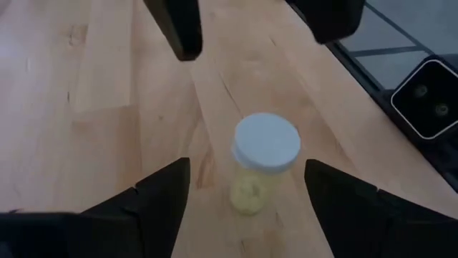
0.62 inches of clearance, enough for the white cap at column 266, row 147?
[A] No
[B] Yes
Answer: A
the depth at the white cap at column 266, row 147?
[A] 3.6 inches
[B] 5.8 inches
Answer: A
